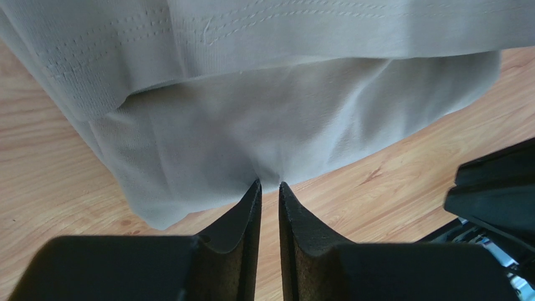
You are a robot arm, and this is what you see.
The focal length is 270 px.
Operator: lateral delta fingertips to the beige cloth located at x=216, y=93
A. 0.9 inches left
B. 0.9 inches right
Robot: A.
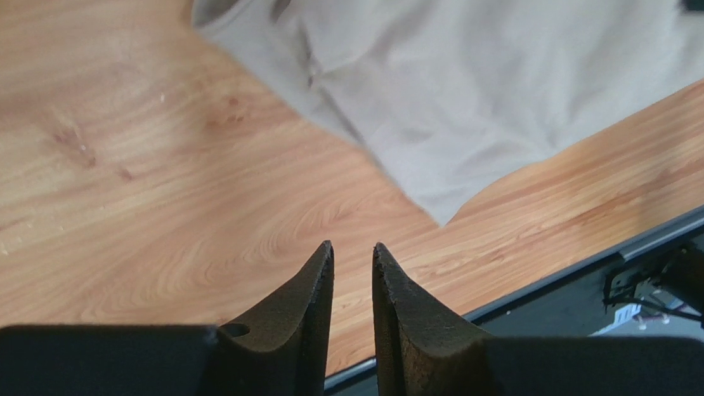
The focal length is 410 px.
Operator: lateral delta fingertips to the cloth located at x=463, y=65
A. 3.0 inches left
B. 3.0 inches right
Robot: B.
